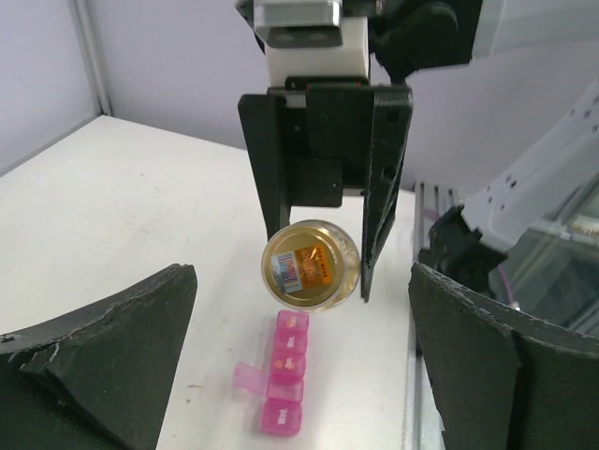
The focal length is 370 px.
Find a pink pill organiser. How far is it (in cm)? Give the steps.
Pixel: (279, 384)
Edges: (235, 369), (303, 374)
Size in pixels = sqrt((303 - 235)^2 + (374 - 369)^2) = 68 px
Physical size ≈ 7.6 cm
Depth = focal length * physical size / size in pixels = 370 * 7.6 / 68 = 41.4 cm
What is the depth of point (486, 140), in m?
0.684
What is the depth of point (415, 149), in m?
0.728
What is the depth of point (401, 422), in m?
0.403
